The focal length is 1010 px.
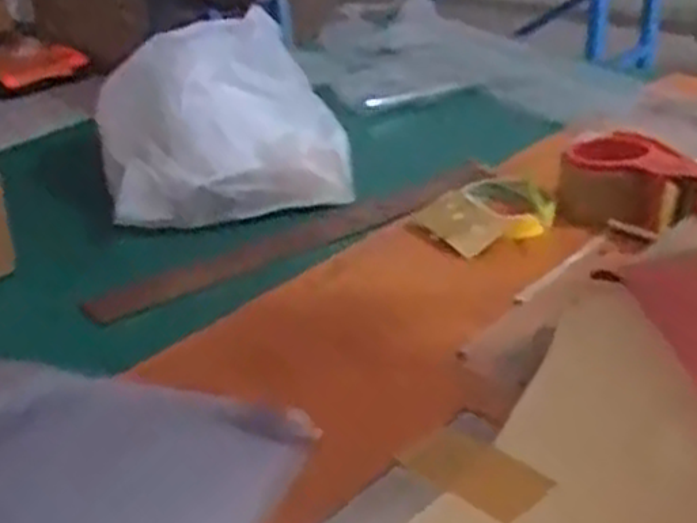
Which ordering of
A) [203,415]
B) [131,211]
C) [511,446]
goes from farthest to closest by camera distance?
[131,211], [203,415], [511,446]

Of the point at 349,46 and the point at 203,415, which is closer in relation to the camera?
the point at 203,415

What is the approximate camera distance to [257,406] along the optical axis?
2.388 ft

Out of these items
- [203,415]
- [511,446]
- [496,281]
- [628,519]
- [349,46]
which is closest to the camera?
[628,519]

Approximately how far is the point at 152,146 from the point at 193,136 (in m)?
0.041

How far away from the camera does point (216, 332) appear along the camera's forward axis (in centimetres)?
79.4

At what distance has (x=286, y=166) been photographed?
97.9 centimetres

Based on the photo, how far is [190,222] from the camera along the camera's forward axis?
3.262ft

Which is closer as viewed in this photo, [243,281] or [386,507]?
[386,507]

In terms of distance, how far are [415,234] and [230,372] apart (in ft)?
0.785

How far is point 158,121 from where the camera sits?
995 mm

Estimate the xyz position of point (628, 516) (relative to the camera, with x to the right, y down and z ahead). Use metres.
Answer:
(0.161, 0.148, 0.595)

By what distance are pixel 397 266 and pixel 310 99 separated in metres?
0.288

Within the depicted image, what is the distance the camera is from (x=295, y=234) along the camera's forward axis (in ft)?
3.193

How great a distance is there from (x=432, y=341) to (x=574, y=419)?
185 mm

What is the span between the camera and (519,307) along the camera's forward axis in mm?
816

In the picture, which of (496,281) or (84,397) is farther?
(496,281)

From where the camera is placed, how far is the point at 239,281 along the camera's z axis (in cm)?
92.2

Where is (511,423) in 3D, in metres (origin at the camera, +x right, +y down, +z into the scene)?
(0.106, 0.105, 0.667)

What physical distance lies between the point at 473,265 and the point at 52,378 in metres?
0.369

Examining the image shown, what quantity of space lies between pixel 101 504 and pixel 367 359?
0.753 ft

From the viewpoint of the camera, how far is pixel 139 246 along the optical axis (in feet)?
3.216

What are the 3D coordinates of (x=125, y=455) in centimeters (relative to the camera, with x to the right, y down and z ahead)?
(-16.5, 14.4, 74.0)
